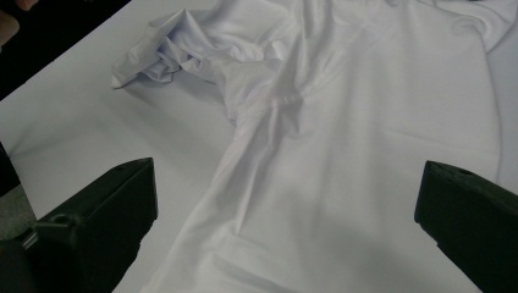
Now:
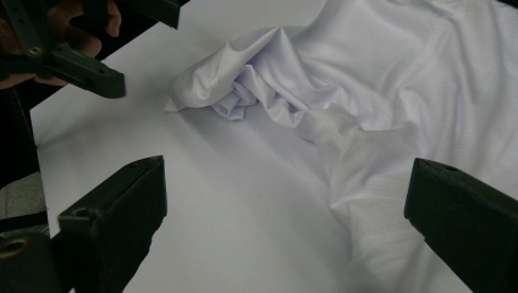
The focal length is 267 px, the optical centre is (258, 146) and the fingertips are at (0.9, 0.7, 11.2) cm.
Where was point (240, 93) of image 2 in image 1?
[165, 61]
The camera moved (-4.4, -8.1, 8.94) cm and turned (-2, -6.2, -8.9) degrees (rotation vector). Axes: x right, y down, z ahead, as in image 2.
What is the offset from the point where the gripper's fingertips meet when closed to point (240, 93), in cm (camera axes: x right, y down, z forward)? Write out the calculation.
Match in image 1: (165, 61)
Lens distortion: small
Corrected for the turn = (165, 61) rotated by (2, 6.2, 8.9) degrees = (210, 42)
Disparity in y = 42 − 93 = -51 px
Pixels from centre = 42 − 146 = -104 px
Depth = (focal length × move down − pixels from centre × move ahead) / disparity = (267 × (-8.1) − (-104) × 8.94) / (-51) = (-2162.7 − (-929.76)) / (-51) = -1232.94 / (-51) = 24.2 cm
Right of the camera = (x − centre x) × depth / focal length = (240 − 258) × 24.2 / 267 = -1.6 cm
Down from the camera = (y − centre y) × depth / focal length = (93 − 146) × 24.2 / 267 = -4.8 cm
Offset = (right, down, depth) − fingertips = (-1.6, -4.8, 24.2) − (0.9, 0.7, 11.2) = (-2.5, -5.5, 13.0) cm
Between the fingers? no
